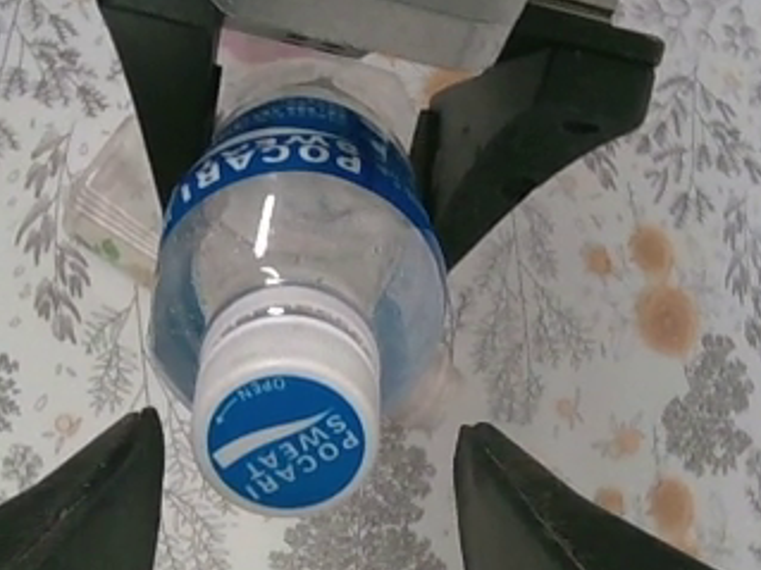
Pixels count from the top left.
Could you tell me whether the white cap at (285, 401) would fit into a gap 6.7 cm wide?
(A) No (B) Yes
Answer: (B)
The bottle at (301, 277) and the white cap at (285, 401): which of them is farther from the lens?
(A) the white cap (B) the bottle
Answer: (B)
